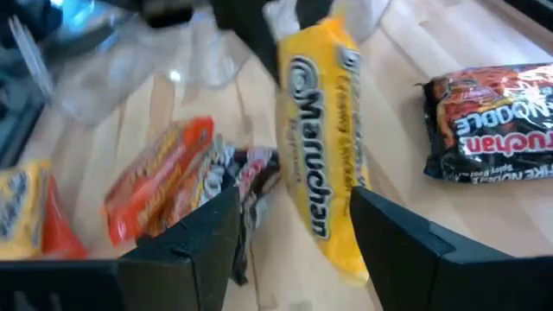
To give the yellow packet at pixel 320,147 more sideways clearance from the dark packet at pixel 492,122, which way should the yellow packet at pixel 320,147 be slid in the image, right or left?
Left.
Would pushing the dark packet at pixel 492,122 toward the yellow packet at pixel 320,147 send it rightward in this image?
No.
Sorting items by how far they are from the camera, closest first, does the yellow packet at pixel 320,147 come after the dark packet at pixel 492,122?
No.
If a cord tied at the lens exactly reached the dark packet at pixel 492,122, would it be too short for the yellow packet at pixel 320,147?
No.
